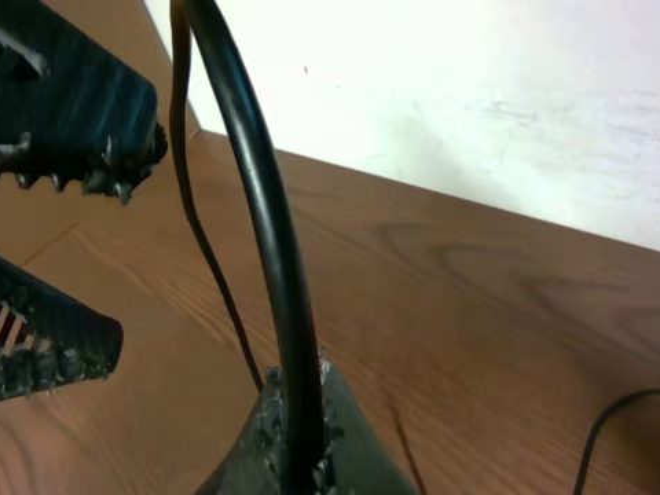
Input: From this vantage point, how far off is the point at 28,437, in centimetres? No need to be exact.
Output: That's 50 centimetres.
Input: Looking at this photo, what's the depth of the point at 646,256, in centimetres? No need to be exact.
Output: 52 centimetres.
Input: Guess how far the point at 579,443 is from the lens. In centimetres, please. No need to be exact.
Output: It's about 40 centimetres away.
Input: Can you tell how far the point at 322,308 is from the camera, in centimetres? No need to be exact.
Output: Maybe 55 centimetres.
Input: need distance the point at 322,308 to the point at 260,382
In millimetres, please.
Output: About 117 millimetres.
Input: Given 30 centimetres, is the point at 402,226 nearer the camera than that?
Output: No.
